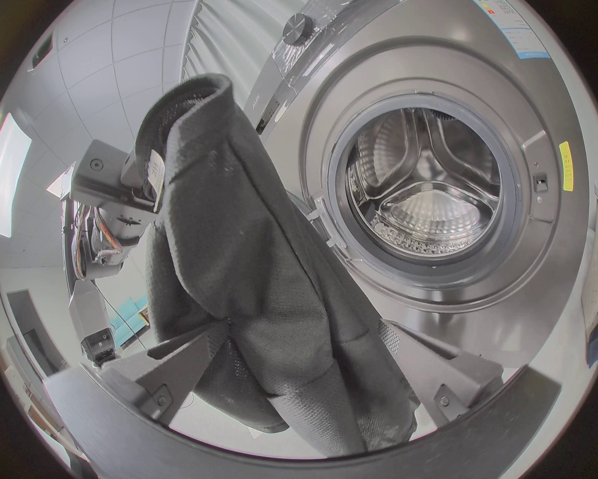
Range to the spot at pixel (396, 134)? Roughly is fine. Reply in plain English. Measured from the camera, the spot at pixel (396, 134) is 385 millimetres away.
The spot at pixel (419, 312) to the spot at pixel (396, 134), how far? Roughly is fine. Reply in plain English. The 3D distance between the spot at pixel (419, 312) and the spot at pixel (396, 134) comes to 486 millimetres.
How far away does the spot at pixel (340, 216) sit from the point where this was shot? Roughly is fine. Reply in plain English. Seen from the camera, the spot at pixel (340, 216) lies at a depth of 342 millimetres.
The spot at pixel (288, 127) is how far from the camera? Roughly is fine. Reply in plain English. The estimated depth of the spot at pixel (288, 127) from the camera is 291 millimetres.
